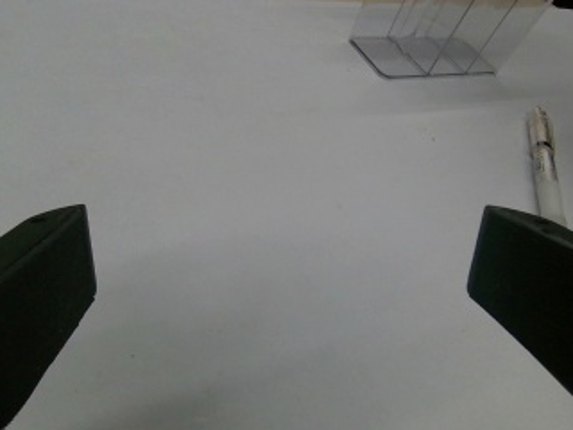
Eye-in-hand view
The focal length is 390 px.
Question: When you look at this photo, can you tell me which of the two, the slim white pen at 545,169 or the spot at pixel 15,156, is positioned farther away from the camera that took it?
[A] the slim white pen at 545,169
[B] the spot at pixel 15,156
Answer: [A] the slim white pen at 545,169

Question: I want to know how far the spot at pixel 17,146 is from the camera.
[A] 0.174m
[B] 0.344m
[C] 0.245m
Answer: [A] 0.174m

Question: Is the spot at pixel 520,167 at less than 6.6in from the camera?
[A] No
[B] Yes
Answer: [A] No

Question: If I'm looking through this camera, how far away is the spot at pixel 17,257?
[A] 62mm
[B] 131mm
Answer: [A] 62mm

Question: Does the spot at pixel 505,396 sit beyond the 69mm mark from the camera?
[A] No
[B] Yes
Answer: [B] Yes

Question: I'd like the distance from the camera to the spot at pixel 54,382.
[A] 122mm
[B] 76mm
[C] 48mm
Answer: [A] 122mm

